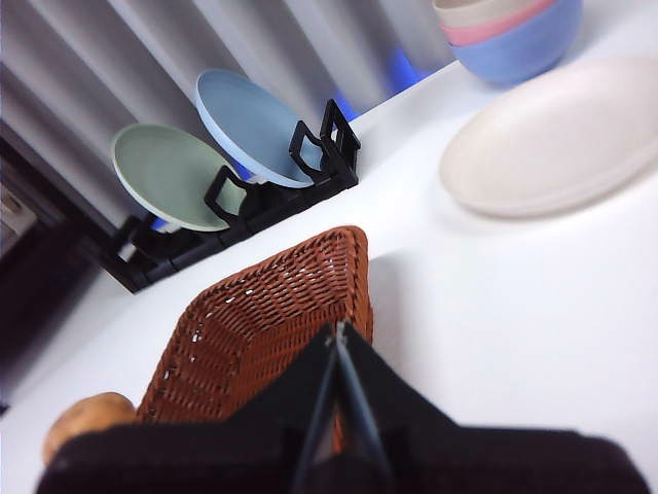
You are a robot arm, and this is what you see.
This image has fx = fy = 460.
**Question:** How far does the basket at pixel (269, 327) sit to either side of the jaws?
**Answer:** 64 millimeters to the left.

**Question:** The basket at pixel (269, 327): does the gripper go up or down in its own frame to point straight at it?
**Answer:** Down.

